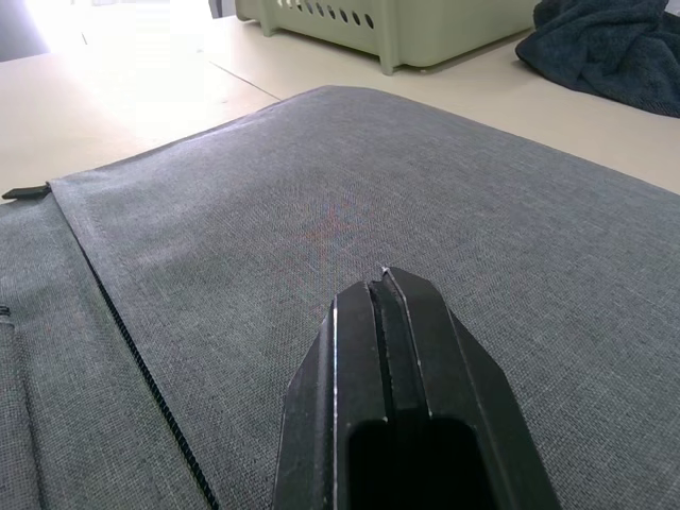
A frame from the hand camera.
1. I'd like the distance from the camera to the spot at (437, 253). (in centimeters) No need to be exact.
13
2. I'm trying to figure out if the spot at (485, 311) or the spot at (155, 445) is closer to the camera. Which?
spot at (155, 445)
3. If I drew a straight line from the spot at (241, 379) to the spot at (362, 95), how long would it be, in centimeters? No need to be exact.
20
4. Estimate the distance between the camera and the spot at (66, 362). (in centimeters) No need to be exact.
10
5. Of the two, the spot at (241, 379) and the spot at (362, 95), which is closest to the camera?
spot at (241, 379)
